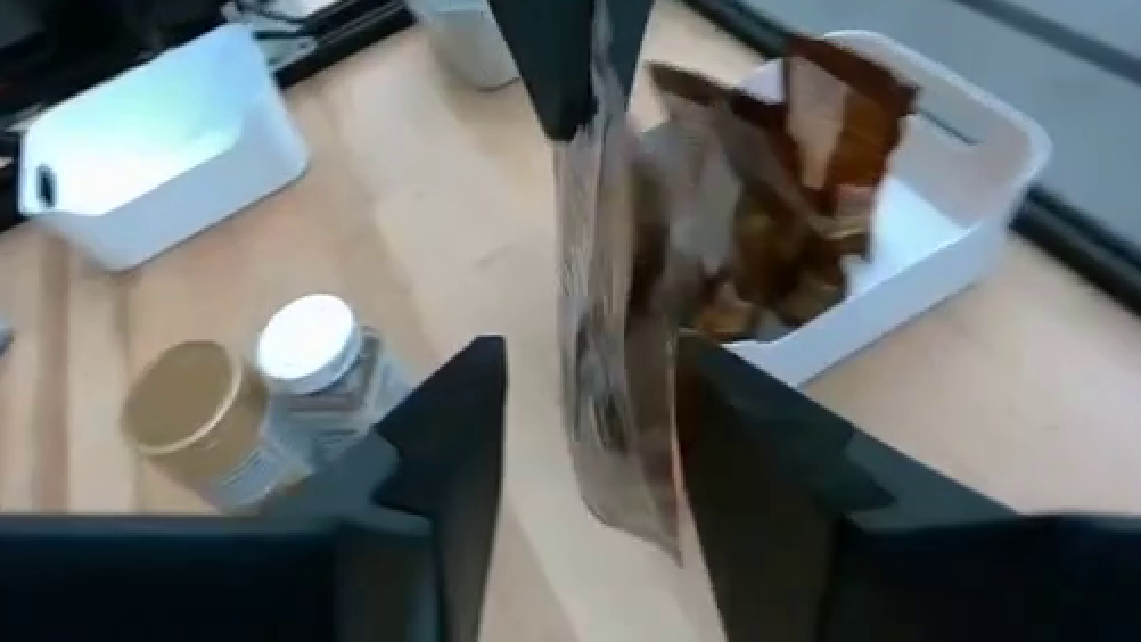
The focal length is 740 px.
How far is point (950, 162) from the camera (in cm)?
38.3
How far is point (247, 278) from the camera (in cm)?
52.5
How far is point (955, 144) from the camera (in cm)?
37.5
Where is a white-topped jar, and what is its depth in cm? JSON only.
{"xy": [335, 376], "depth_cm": 32.1}
